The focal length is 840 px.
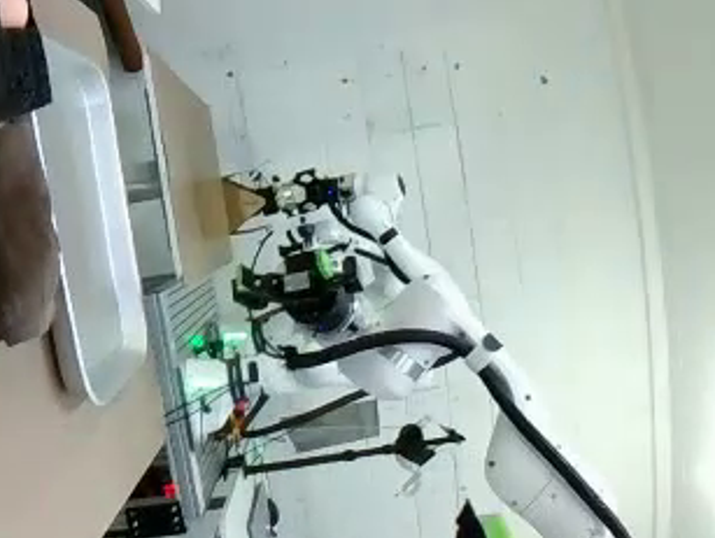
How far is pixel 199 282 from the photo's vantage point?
2.498 m

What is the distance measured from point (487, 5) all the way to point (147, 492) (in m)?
3.095

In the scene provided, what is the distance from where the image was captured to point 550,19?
13.821 ft

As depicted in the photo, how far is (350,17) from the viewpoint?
4238 mm

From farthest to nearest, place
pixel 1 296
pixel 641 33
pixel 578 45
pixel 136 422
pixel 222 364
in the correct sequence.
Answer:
pixel 578 45, pixel 641 33, pixel 222 364, pixel 136 422, pixel 1 296

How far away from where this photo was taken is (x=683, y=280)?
3.803m

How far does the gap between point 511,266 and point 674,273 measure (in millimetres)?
835

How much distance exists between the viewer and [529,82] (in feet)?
13.897

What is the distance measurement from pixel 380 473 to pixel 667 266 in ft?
5.812

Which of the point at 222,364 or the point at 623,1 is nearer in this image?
the point at 222,364

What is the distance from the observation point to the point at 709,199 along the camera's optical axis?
3.415 m

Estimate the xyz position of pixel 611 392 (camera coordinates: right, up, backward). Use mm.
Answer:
(1350, -624, -4272)

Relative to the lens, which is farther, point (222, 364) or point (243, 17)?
point (243, 17)

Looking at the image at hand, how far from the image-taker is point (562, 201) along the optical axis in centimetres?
425.0

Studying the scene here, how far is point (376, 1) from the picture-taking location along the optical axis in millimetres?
4228

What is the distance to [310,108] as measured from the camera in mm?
4268

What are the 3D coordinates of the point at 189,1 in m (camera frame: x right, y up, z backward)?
(-0.851, 1.433, -4.250)

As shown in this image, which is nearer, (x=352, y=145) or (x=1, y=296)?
(x=1, y=296)

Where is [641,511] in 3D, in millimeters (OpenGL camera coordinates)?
(1587, -1279, -4307)

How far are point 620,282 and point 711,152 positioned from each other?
1.104 meters

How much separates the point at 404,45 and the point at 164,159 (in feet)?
7.760

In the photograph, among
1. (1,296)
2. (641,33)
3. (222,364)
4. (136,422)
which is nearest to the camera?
(1,296)

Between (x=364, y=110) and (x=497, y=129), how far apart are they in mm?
684
